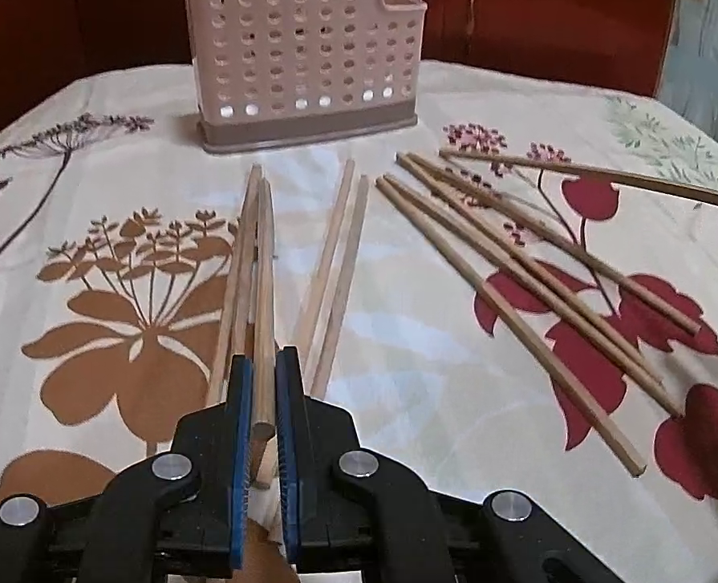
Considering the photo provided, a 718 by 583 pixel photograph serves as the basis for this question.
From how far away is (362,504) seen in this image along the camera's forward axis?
7.3cm

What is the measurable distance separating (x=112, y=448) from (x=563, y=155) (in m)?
0.40

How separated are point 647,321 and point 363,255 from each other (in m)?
0.18

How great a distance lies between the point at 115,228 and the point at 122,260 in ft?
0.12

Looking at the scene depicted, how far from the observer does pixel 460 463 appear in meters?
0.19

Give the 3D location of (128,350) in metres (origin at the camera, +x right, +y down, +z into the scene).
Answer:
(-0.109, 0.030, 0.216)

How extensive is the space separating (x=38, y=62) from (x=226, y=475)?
96.0 cm

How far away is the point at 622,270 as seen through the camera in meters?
0.29

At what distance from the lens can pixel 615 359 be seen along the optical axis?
0.23 metres

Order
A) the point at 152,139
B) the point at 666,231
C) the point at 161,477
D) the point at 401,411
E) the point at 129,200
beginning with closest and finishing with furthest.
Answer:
the point at 161,477
the point at 401,411
the point at 129,200
the point at 666,231
the point at 152,139

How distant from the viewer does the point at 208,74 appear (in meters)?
0.31

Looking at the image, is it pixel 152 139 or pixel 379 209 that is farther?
pixel 152 139

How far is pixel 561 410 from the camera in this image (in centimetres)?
21.4

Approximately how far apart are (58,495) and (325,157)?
28.9 centimetres

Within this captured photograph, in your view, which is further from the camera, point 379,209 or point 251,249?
point 379,209

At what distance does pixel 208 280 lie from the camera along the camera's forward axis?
25.6 cm

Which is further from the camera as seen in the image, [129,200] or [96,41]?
[96,41]

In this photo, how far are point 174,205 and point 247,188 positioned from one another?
2.01 inches

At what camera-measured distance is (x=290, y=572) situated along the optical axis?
154 mm

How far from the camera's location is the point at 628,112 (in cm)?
50.3

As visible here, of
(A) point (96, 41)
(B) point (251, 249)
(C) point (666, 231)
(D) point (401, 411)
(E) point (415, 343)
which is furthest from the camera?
(A) point (96, 41)

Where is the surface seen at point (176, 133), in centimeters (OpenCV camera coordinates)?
(-15.0, -13.2, 37.6)

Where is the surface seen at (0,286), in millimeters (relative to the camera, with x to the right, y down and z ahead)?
(-207, 1, 232)
